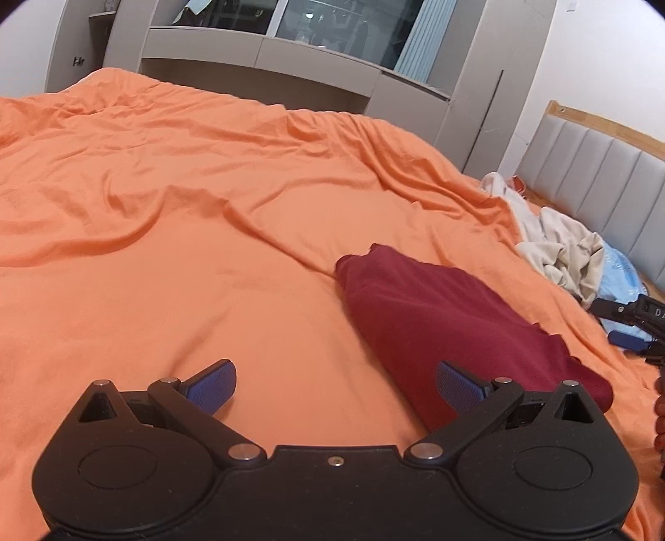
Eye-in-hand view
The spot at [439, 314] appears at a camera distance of 22cm.
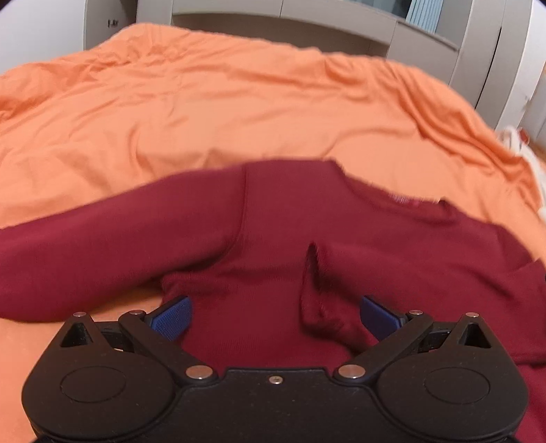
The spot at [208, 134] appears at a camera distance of 35cm.
